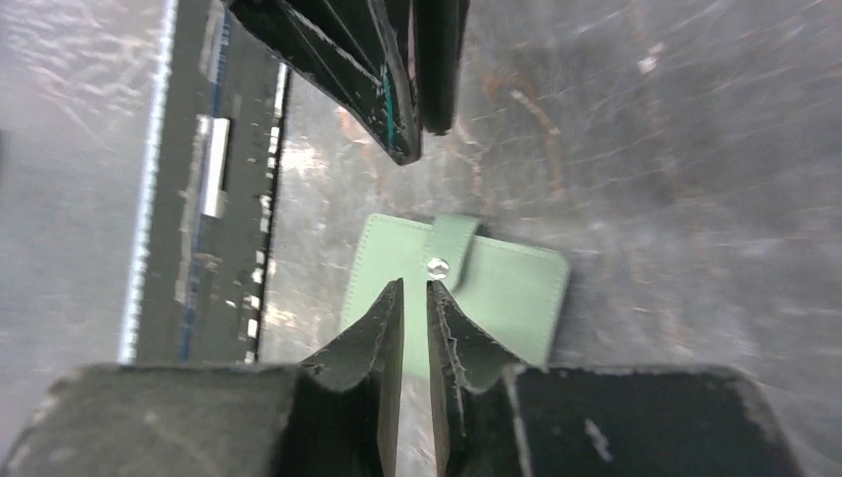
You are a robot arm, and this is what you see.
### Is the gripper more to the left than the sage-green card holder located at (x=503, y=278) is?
yes

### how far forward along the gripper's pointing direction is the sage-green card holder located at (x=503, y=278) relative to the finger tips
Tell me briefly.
It's 29mm.

